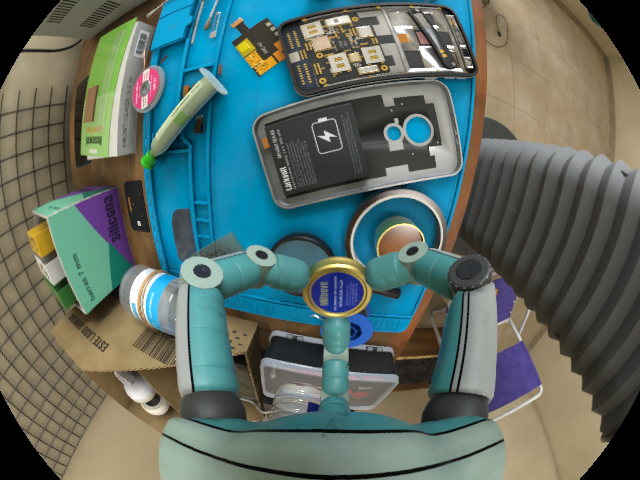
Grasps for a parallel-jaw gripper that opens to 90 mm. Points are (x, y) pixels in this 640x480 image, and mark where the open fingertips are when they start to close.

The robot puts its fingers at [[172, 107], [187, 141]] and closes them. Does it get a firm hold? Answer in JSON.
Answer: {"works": true}

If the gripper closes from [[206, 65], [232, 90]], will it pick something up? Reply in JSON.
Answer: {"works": false, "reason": "slips"}

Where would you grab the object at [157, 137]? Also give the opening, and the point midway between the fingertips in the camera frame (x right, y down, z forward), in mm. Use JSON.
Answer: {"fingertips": [[171, 109], [188, 140]], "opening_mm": 38, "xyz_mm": [-121, -99, 136]}

